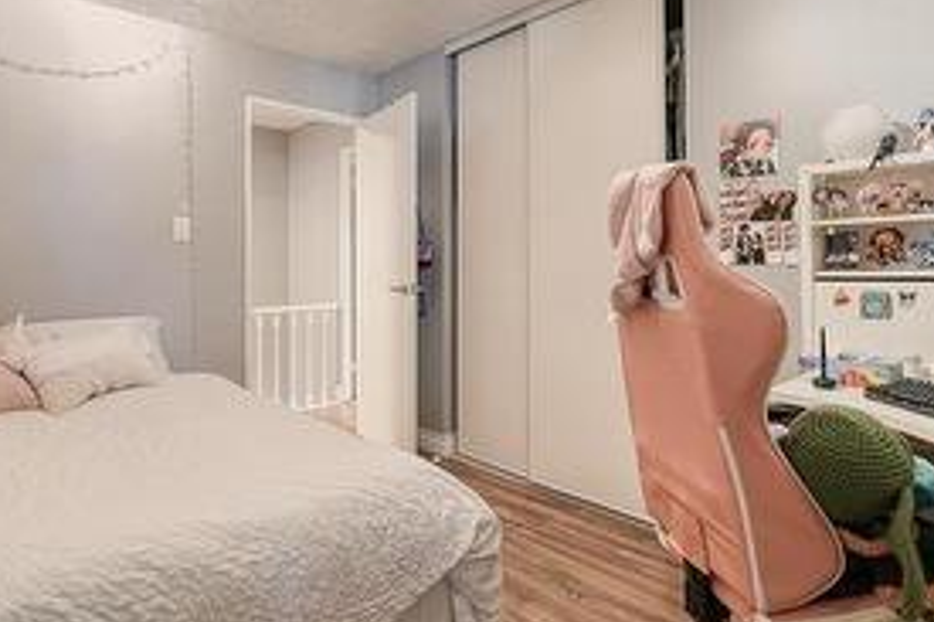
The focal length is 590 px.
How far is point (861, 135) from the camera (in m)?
1.808
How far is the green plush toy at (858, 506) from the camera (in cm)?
103.5
